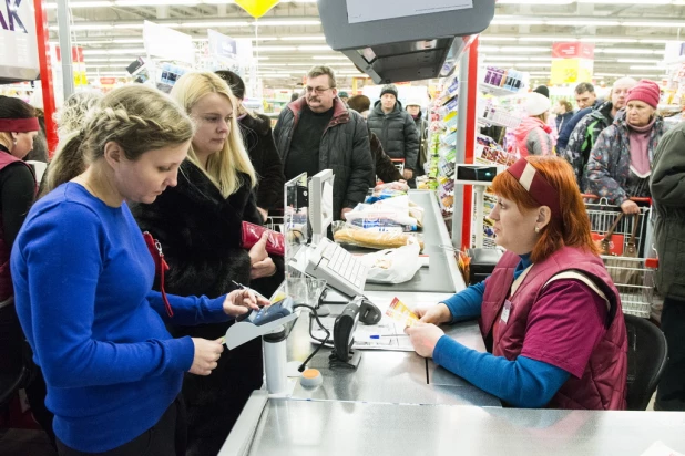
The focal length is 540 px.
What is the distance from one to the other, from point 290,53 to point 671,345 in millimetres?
18881

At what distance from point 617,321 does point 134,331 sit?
1.29m

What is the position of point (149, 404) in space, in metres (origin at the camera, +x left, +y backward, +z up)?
(0.49, -1.37, -0.45)

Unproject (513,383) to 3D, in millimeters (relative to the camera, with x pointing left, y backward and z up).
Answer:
(-445, -1399, -405)

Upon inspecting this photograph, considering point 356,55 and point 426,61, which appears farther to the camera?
point 426,61

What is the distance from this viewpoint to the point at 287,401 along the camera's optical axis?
1421 millimetres

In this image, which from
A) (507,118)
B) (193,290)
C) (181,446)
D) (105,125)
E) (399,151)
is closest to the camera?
(105,125)

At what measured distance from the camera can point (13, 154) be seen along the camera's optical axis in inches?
105

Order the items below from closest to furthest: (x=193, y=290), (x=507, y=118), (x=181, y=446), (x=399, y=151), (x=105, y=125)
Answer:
(x=105, y=125), (x=181, y=446), (x=193, y=290), (x=507, y=118), (x=399, y=151)

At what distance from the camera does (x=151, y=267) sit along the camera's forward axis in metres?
1.43

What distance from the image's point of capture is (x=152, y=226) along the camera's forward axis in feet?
6.13

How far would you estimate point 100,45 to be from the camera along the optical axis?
62.6 ft

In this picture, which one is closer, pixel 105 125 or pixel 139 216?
pixel 105 125

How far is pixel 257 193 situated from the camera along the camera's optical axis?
12.4 ft

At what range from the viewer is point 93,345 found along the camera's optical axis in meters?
1.16

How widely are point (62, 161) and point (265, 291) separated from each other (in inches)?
56.7

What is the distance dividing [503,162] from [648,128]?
1087 mm

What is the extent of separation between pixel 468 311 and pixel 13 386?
1.82 metres

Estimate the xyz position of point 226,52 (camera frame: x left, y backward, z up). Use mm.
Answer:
(1589, -7391, 2411)

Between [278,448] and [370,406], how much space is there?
279 mm

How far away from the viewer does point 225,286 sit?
2035mm

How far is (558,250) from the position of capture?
5.28ft

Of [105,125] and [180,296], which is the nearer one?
[105,125]
